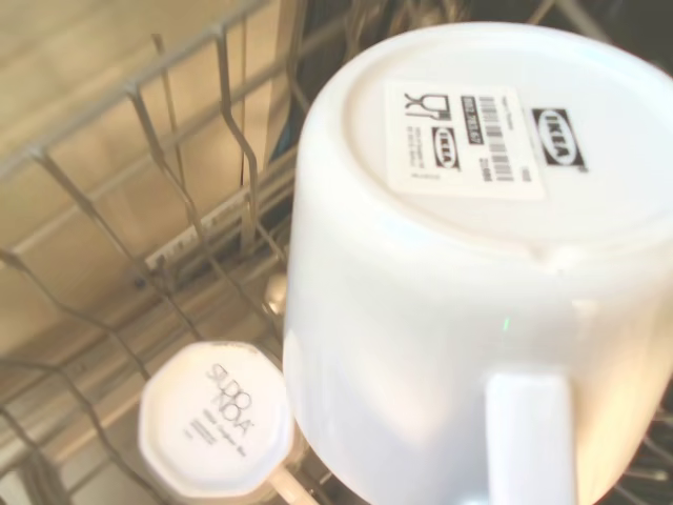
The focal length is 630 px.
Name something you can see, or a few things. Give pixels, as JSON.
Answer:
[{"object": "mug", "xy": [473, 274]}]

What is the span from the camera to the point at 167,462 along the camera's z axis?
0.233 meters

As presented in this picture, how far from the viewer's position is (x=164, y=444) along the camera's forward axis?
0.235 metres
